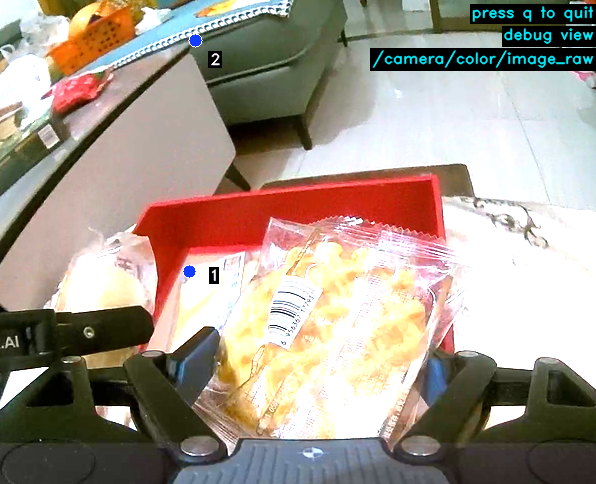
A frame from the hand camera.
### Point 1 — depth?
38.2 centimetres.

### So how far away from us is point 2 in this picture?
74.3 centimetres.

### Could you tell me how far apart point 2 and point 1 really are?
62.1 centimetres.

